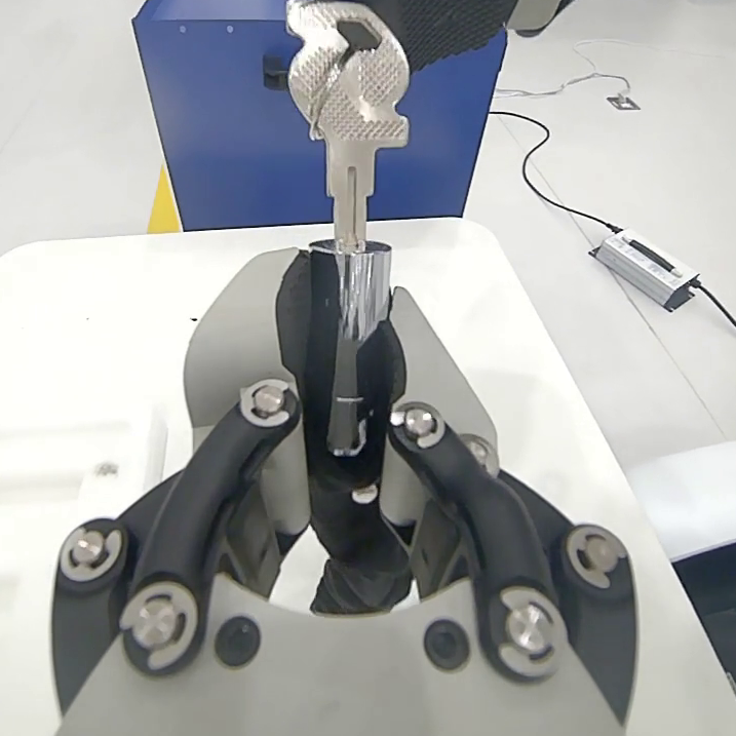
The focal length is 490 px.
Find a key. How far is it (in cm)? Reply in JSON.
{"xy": [348, 79], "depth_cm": 10.4}
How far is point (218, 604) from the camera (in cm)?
6.4
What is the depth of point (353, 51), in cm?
10.4
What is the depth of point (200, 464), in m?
0.079
